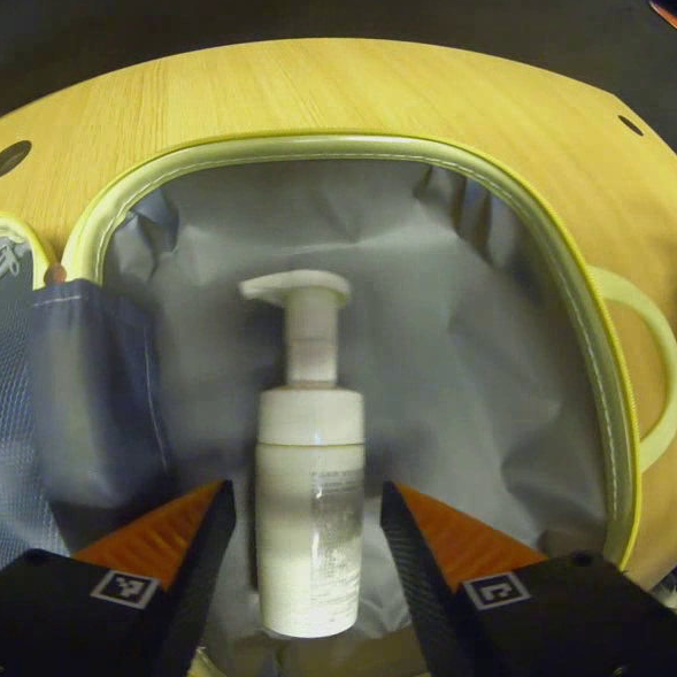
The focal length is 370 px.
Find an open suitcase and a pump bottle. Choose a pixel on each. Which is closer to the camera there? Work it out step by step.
Open suitcase: pixel (366, 147), depth ≈ 15.8 cm
Pump bottle: pixel (309, 497), depth ≈ 12.8 cm
Compare the depths: 12.8 < 15.8
Closer to the camera: pump bottle
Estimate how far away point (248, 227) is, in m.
0.188
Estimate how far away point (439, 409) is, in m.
0.184
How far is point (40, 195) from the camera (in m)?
0.224
